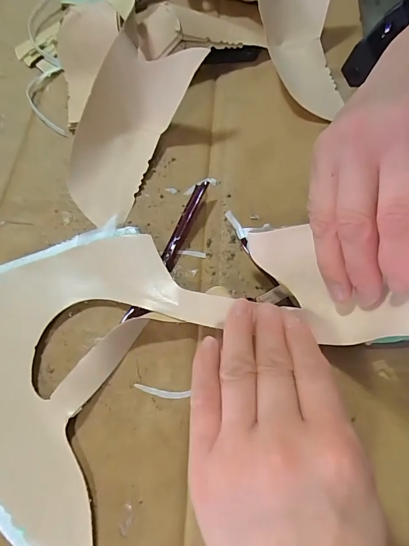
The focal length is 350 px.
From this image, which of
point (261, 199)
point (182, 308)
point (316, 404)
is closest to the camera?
point (316, 404)

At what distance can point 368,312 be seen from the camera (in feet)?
0.628

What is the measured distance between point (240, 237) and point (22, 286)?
0.153m

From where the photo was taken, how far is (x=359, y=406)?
0.660 feet

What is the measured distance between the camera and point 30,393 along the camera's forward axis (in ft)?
0.684

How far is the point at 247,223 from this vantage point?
0.849 feet

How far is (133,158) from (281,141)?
0.411 feet

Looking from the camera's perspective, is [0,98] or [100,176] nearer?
[100,176]

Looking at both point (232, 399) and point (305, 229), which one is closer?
point (232, 399)

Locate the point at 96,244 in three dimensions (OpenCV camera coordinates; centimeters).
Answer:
(-7.8, -2.1, 25.2)

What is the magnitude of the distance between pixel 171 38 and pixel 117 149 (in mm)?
109

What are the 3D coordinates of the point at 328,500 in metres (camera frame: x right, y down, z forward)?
(0.044, 0.081, 0.124)

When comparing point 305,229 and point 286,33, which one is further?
point 286,33

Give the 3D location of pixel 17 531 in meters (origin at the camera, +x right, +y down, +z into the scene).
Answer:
(-0.096, 0.133, 0.180)

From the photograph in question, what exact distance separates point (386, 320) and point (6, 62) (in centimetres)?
39.5

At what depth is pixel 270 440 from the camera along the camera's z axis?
137 millimetres

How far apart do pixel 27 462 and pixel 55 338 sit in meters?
0.072

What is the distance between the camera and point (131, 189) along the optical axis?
274 millimetres

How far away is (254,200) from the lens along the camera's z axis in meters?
0.268

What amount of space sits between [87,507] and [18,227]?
0.635 ft

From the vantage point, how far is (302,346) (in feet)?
0.583

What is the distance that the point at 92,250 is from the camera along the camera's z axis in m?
0.251

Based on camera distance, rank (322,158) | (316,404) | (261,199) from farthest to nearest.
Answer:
(261,199), (322,158), (316,404)
